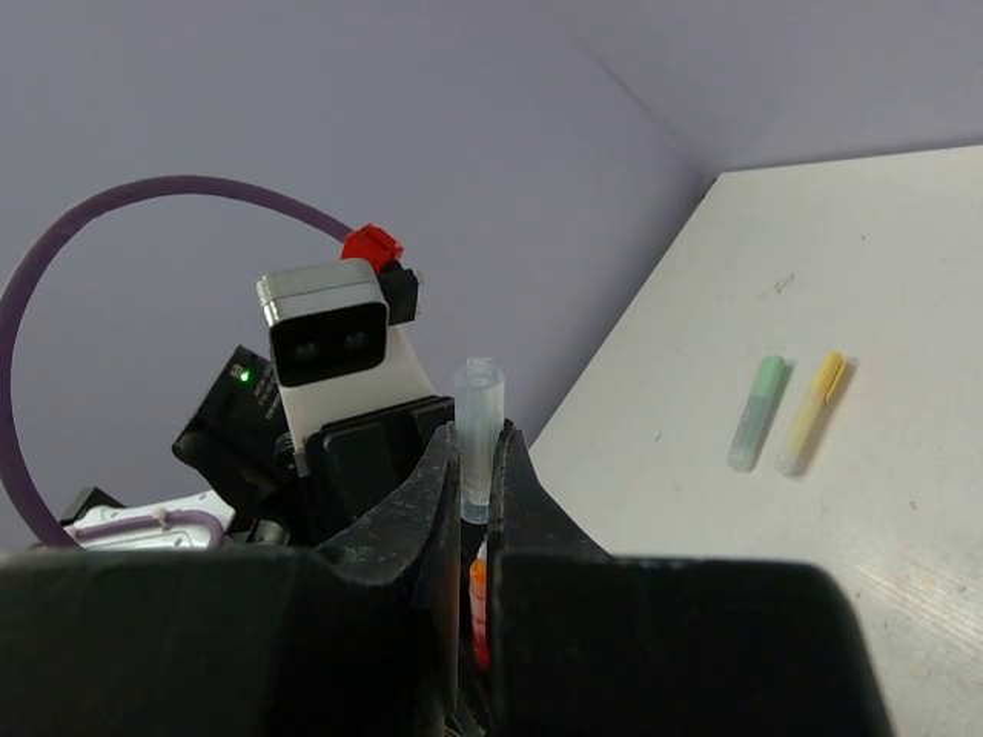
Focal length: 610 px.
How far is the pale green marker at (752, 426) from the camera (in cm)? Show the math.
Actual size ~ 12.0 cm
Opposite edges: (737, 471), (778, 356)
Size in pixels = sqrt((778 - 737)**2 + (471 - 356)**2) = 122 px
Depth = focal length * actual size / size in pixels = 610 * 12.0 / 122 = 60.0 cm
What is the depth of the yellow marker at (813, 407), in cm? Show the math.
Actual size ~ 11.8 cm
Opposite edges: (784, 474), (837, 353)
Size in pixels = sqrt((837 - 784)**2 + (474 - 353)**2) = 132 px
Depth = focal length * actual size / size in pixels = 610 * 11.8 / 132 = 54.5 cm
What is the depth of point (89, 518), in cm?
44.0
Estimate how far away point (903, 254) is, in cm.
55.6
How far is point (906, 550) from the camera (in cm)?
41.9
